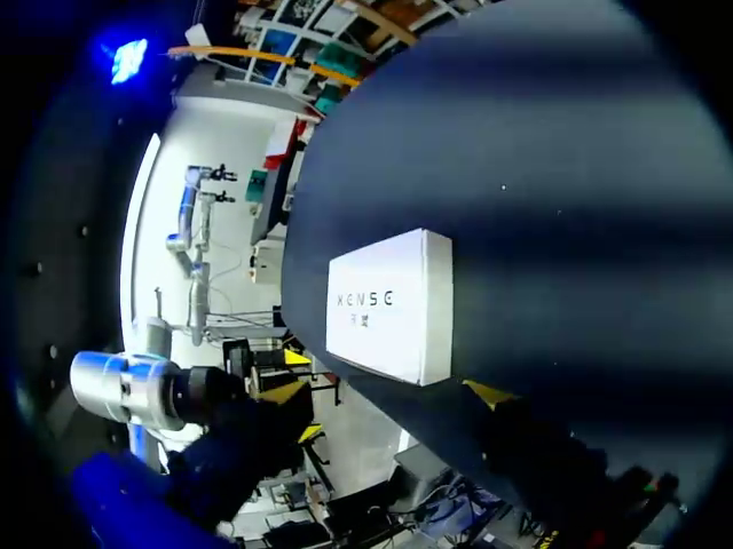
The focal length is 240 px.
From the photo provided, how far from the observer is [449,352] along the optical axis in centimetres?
22.7

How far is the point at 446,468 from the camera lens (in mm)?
852

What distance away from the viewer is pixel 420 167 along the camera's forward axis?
27.6 centimetres

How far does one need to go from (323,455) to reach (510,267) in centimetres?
308.9

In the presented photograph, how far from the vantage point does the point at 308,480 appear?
7.596 ft

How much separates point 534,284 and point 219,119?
403.1 centimetres

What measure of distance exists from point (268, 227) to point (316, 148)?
2.540 feet

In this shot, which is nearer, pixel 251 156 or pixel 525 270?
pixel 525 270

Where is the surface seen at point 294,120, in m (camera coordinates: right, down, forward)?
(-0.547, -1.073, 1.128)

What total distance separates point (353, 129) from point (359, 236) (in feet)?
0.94

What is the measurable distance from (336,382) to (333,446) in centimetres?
86.2

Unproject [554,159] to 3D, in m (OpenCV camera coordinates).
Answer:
(0.147, -0.115, 0.142)

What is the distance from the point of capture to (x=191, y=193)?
0.95m

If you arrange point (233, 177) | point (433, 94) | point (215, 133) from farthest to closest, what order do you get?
point (215, 133) → point (233, 177) → point (433, 94)

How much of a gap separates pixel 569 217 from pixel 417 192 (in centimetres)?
18.7

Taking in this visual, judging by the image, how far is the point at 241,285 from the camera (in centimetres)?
278.1

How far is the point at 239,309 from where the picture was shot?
2.79 metres

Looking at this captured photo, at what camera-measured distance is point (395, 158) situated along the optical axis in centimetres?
31.9

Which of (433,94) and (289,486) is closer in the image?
(433,94)

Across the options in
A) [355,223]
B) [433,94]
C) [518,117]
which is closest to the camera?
[518,117]

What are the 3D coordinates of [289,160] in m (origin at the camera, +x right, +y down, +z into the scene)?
(-0.569, -0.806, 1.212)

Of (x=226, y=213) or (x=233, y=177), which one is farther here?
(x=226, y=213)

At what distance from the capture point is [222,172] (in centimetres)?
116.0
